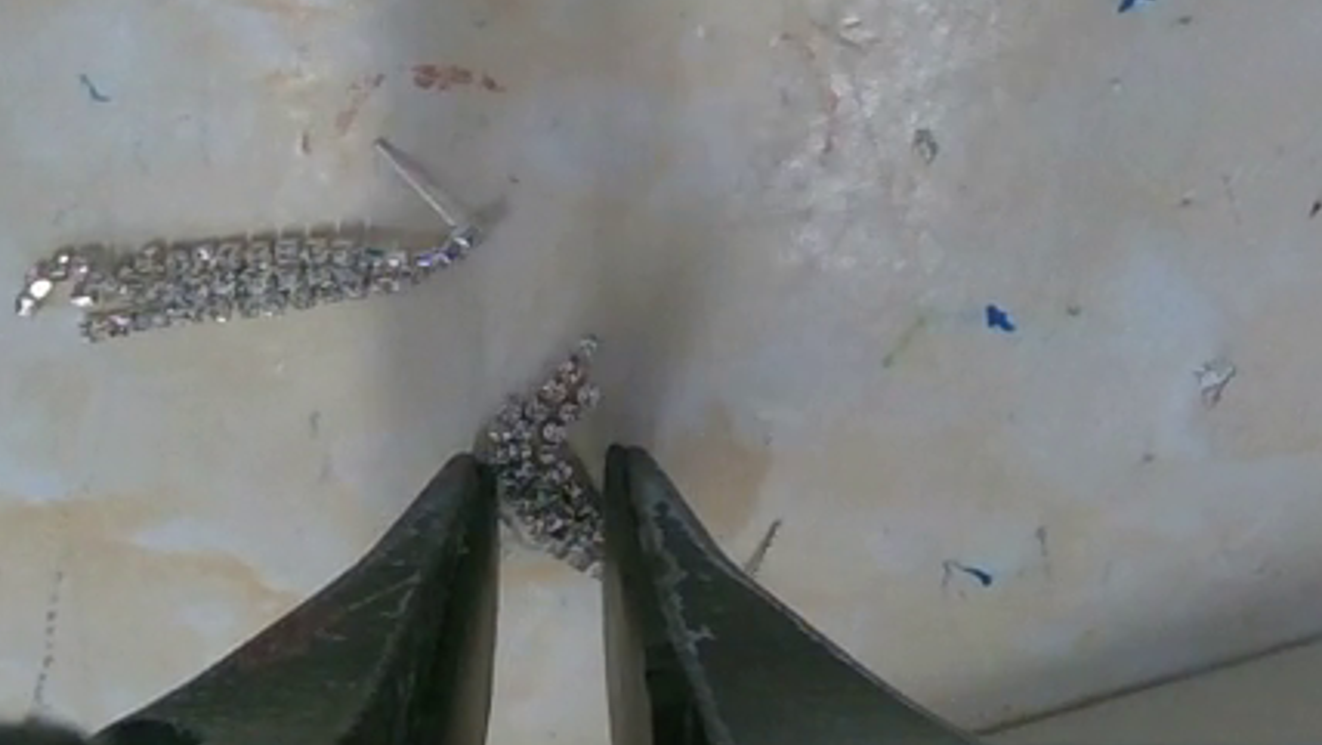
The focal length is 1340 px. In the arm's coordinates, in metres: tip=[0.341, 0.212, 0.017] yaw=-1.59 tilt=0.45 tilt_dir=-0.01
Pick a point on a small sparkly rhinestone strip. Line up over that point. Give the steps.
Small sparkly rhinestone strip: pixel (542, 440)
Going straight down, the gripper lands at: (546, 471)
Offset right in the picture ≈ 0.000 m
Offset up in the picture ≈ 0.004 m
Picture right, in the arm's axes = (cos(yaw), sin(yaw)) = (cos(-1.59), sin(-1.59)) = (-0.019, -1.000)
Picture up, in the arm's axes = (-sin(yaw), cos(yaw)) = (1.000, -0.019)
Move = offset right · picture right + offset up · picture up = 0.000 · (-0.019, -1.000) + 0.004 · (1.000, -0.019) = (0.004, 0.000) m
Goal = tip + move = (0.341, 0.212) + (0.004, 0.000) = (0.345, 0.212) m
Distance to move = √(0.004² + 0.000²) = 0.004 m
Lined up to begin with (within 0.02 m)? 0.004 < 0.02, so yes
